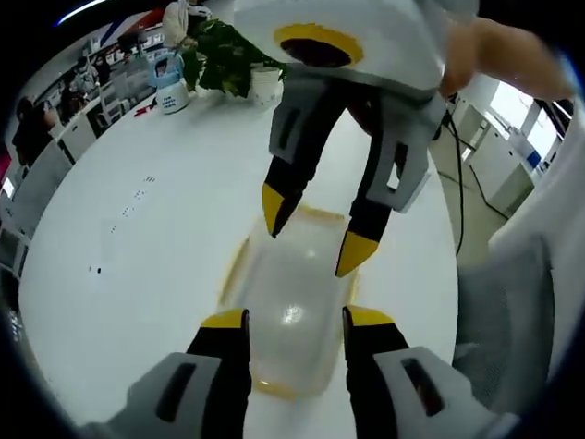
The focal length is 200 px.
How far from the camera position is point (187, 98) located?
1.600 feet

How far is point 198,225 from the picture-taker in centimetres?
26.6

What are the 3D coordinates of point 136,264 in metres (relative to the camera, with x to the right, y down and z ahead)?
(-0.238, 0.069, 0.221)

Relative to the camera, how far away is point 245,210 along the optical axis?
0.936ft

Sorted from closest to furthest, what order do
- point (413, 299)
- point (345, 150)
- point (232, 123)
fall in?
point (413, 299) → point (345, 150) → point (232, 123)

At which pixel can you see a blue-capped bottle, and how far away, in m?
(170, 80), 0.397 m

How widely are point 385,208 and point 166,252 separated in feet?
0.909

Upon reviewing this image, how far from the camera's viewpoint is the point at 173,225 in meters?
0.263

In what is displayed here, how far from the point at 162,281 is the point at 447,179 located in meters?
2.365

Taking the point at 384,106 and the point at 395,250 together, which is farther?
the point at 395,250

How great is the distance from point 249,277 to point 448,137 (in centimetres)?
357.1

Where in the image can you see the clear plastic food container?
[291, 302]

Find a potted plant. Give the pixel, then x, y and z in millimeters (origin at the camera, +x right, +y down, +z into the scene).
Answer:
[228, 62], at (-155, -373, 336)

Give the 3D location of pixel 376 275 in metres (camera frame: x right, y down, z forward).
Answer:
(0.113, 0.076, 0.239)

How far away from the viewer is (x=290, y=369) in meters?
0.172

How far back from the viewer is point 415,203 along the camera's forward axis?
0.314 m

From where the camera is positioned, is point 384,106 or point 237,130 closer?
point 384,106

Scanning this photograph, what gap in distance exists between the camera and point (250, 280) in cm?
22.9

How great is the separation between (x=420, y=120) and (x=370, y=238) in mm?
74

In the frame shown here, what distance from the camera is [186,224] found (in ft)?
0.874

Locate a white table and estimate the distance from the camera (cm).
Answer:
(136,237), 24.5 cm
